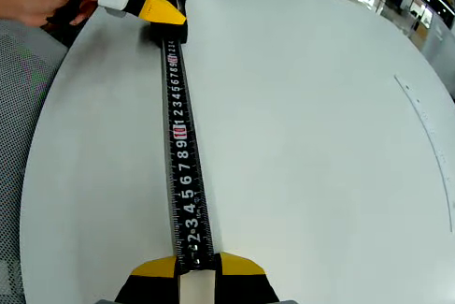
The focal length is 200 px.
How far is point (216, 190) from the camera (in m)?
0.146
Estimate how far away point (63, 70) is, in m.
0.233
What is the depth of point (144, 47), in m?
0.225
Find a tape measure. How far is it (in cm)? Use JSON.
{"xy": [194, 252], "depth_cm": 10.8}
